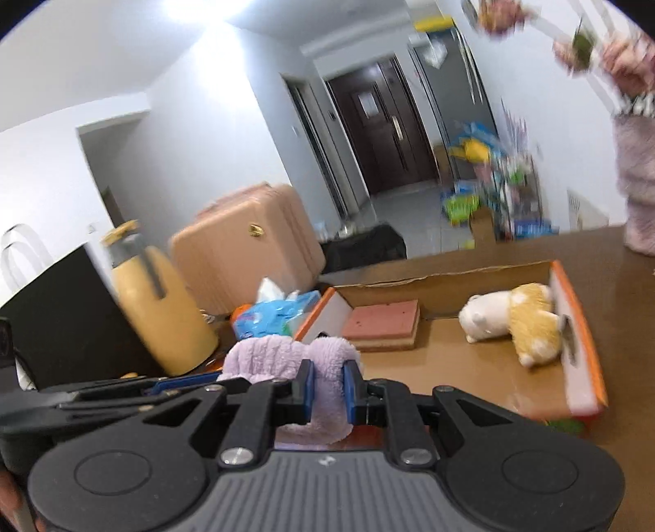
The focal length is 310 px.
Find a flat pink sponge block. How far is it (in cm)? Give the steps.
Pixel: (383, 323)
Edges: (341, 333), (418, 323)
Size in the image = √((418 − 341)² + (333 − 323)²) = 78 px
Physical size ≈ 10.7 cm
Distance from the camera = focal length × physical size / size in the image = 310 × 10.7 / 78 = 42.5 cm
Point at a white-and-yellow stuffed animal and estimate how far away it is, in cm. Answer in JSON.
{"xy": [512, 319], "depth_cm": 30.0}
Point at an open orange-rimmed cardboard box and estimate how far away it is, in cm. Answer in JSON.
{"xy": [581, 340], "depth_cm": 20.3}
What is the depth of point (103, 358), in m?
0.457
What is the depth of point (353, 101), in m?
3.964
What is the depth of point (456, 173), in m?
2.664
